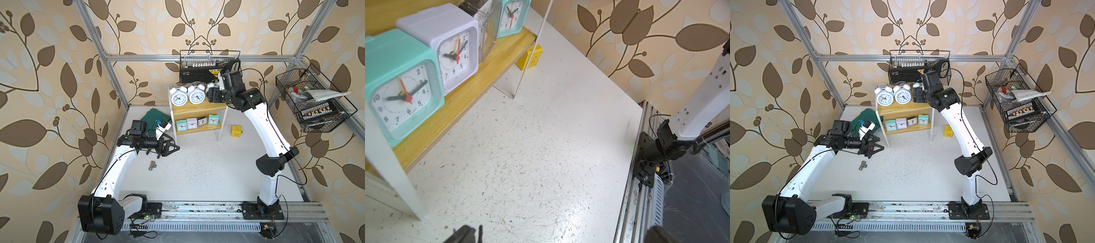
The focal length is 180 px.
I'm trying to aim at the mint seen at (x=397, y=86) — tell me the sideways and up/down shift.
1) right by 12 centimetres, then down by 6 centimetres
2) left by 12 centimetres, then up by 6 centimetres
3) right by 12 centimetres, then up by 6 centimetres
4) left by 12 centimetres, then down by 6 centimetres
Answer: 2
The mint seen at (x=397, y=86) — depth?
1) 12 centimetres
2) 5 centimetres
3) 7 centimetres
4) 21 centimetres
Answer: 1
